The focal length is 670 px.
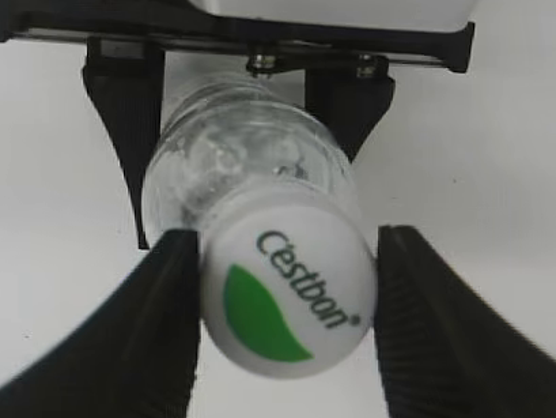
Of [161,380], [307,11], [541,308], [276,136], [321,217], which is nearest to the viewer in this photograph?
[161,380]

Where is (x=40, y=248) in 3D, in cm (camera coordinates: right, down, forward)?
(-10.4, 1.7, 30.1)

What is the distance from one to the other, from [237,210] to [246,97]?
0.087m

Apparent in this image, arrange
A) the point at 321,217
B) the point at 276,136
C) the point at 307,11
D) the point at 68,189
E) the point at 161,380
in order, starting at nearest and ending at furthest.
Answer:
the point at 161,380
the point at 321,217
the point at 307,11
the point at 276,136
the point at 68,189

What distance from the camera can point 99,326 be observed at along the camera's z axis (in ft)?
0.292

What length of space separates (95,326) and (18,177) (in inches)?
8.89

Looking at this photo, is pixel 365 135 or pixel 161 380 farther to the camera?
pixel 365 135

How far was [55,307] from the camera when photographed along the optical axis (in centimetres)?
30.7

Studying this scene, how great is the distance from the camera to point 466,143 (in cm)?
32.6

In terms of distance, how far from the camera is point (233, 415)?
33.8cm

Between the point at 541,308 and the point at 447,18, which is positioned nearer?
the point at 447,18

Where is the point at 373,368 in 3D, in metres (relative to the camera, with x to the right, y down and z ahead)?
(0.048, 0.079, 0.343)

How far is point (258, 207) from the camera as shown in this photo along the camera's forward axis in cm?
12.2

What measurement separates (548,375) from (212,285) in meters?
0.062

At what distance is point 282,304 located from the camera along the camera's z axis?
12.3 cm

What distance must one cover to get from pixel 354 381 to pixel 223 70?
0.550 feet

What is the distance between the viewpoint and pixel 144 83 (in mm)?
231

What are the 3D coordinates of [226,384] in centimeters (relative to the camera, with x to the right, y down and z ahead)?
(-2.5, 8.4, 33.4)

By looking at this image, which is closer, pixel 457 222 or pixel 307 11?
pixel 307 11

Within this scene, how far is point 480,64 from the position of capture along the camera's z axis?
0.319 metres

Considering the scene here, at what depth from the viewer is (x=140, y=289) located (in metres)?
0.097

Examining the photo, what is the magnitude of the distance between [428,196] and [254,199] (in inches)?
8.68

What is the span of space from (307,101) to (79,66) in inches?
4.01
